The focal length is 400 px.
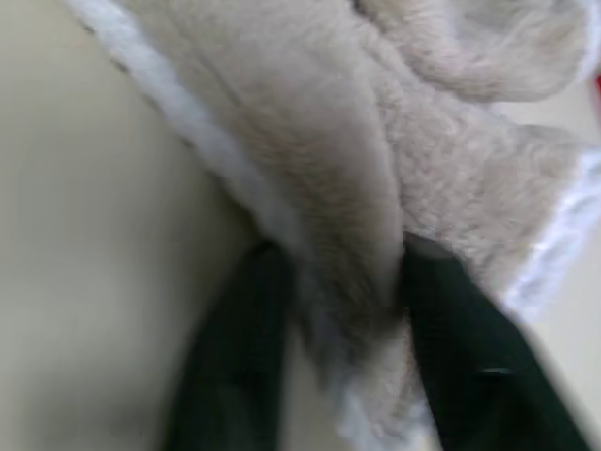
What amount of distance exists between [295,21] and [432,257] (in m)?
0.055

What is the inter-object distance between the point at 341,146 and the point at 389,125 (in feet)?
0.063

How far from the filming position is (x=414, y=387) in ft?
0.283

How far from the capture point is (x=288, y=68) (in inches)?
3.16

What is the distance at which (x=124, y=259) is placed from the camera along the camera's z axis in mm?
79

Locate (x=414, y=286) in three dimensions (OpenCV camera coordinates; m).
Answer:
(0.022, 0.012, 0.077)

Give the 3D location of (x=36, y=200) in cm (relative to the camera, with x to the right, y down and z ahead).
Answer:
(-4.8, -0.4, 7.2)

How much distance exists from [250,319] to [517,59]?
9.8cm

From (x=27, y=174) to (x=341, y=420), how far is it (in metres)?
0.080

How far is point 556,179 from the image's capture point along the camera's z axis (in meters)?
0.090

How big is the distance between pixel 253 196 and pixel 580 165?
0.073 metres

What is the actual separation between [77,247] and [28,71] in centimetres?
3.5

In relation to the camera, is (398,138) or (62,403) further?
(398,138)

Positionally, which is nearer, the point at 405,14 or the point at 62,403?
the point at 62,403

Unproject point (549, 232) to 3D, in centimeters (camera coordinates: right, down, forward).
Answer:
(5.6, 0.2, 9.0)

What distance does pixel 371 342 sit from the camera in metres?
0.086

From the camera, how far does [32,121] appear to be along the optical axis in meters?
0.074

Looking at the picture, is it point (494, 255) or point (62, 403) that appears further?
point (494, 255)

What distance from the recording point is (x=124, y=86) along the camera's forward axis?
82 millimetres

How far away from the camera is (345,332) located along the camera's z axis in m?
0.086

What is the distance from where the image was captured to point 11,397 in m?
0.065
